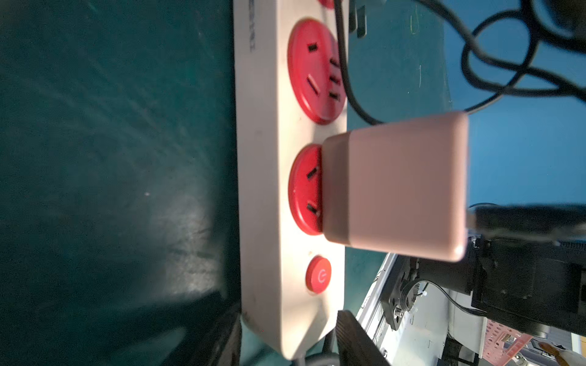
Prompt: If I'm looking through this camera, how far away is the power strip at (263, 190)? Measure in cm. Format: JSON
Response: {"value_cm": 8.3}

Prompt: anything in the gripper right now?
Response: It doesn't look to be gripping anything; the fingers are apart on either side of the strip's near end, and contact is hard to tell.

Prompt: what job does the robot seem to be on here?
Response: It seems to be working with a power strip that has an adapter plugged in, though the exact step isn't clear.

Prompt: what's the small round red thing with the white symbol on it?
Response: a power button

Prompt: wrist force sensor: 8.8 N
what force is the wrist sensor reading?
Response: The wrist force sensor reads 8.8 N.

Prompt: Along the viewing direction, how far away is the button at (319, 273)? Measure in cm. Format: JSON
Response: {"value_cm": 9.1}

